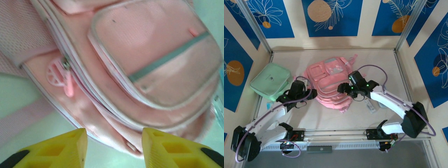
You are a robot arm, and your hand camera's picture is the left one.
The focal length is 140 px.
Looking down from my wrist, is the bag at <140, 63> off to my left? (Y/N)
N
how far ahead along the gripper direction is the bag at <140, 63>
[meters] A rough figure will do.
0.09 m
